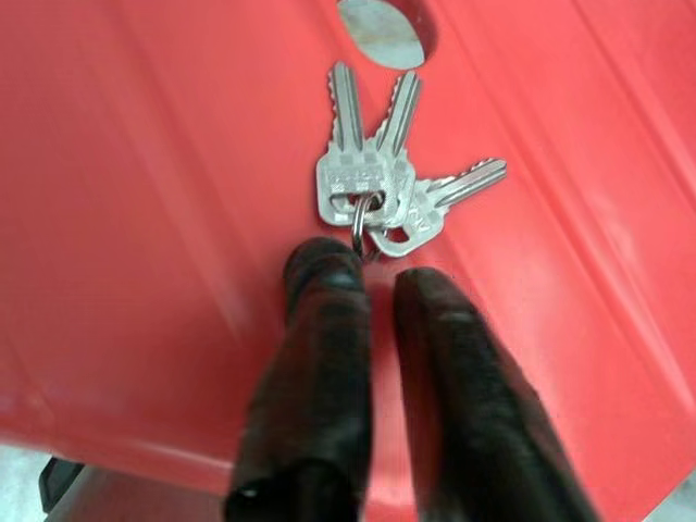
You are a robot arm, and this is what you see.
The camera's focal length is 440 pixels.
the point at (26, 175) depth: 4 in
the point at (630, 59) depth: 6 in
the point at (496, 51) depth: 5 in
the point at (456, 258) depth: 4 in
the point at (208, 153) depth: 4 in
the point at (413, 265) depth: 4 in
